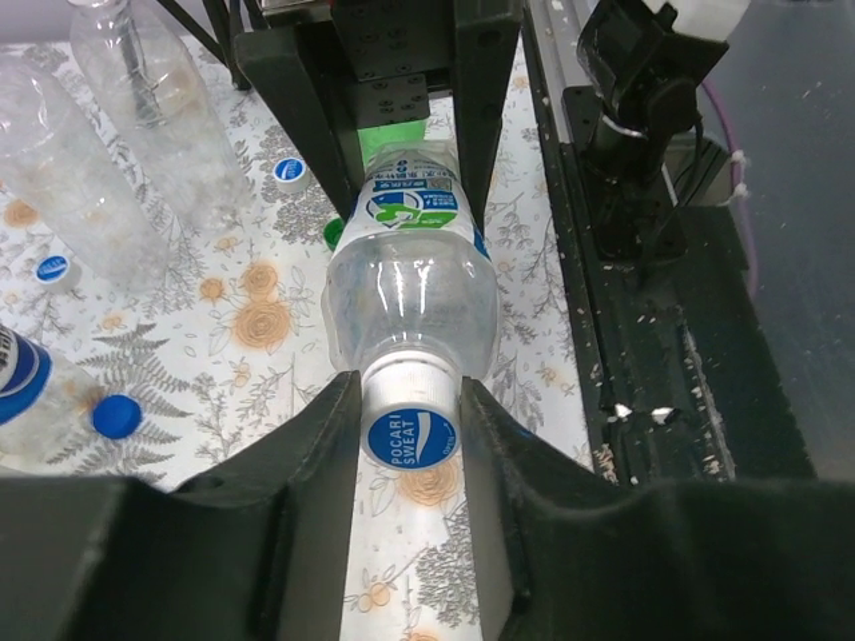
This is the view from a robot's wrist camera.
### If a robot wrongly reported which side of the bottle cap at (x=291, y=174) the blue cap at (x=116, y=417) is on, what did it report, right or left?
right

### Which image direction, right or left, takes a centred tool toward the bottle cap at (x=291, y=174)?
left

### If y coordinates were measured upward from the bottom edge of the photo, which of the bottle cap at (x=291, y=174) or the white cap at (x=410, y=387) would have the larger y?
the bottle cap

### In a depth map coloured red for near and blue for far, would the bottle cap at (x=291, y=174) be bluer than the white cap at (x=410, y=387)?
yes

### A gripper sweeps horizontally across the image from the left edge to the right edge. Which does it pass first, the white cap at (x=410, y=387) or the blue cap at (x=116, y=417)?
the blue cap

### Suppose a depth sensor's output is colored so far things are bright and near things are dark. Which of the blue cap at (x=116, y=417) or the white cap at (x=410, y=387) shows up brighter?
the blue cap

